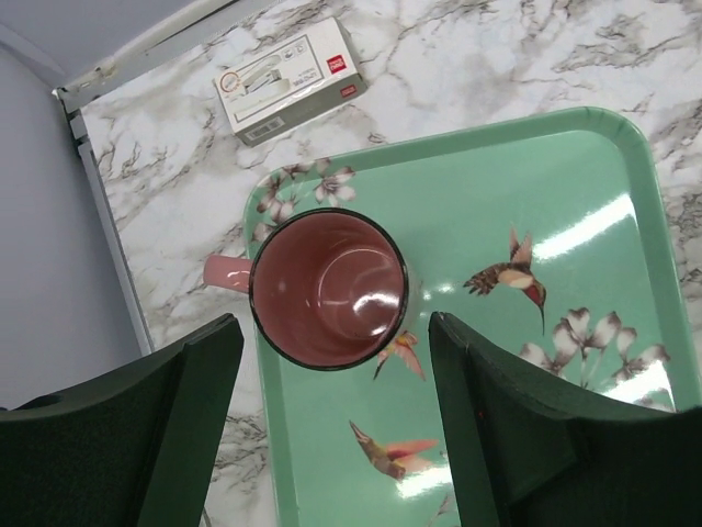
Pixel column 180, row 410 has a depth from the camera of 0.096 m.
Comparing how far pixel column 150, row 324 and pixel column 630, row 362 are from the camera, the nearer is pixel column 630, row 362.
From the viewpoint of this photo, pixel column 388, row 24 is 0.361 m away.
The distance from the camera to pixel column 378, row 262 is 0.336 m.
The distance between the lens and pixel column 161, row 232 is 0.386 m.
